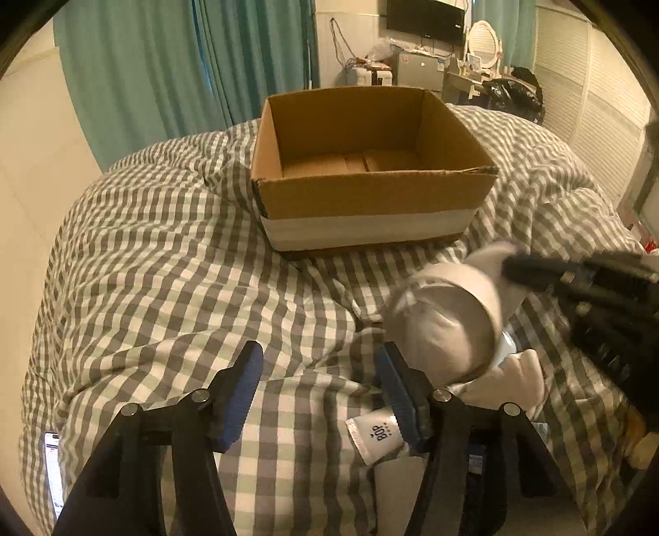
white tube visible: yes
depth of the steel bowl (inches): no steel bowl in view
